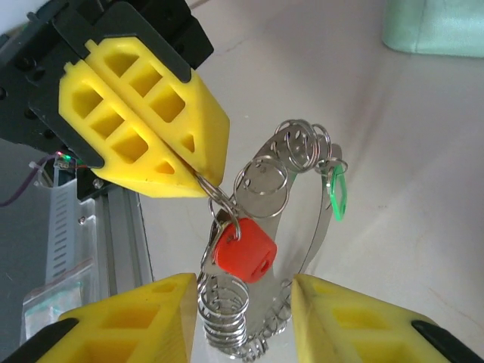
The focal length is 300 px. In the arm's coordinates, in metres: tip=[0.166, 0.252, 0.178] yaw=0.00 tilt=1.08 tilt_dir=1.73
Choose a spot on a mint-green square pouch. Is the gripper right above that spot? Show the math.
Mint-green square pouch: at (424, 26)
Where the gripper would land: (306, 342)
Error right in the image ≈ 0.163 m
Error up in the image ≈ 0.291 m
Image right, in the arm's axes = (cos(yaw), sin(yaw)) = (cos(0.00), sin(0.00)) = (1.000, 0.000)
Image up, in the arm's axes = (-sin(yaw), cos(yaw)) = (0.000, 1.000)
Move = error right × image right + error up × image up = 0.163 × (1.000, 0.000) + 0.291 × (0.000, 1.000) = (0.163, 0.291) m
Target = tip + move = (0.166, 0.252) + (0.163, 0.291) = (0.329, 0.543) m
Distance to move = √(0.163² + 0.291²) = 0.334 m
Lined up (within 0.02 m)? 0.334 ≥ 0.02, so no
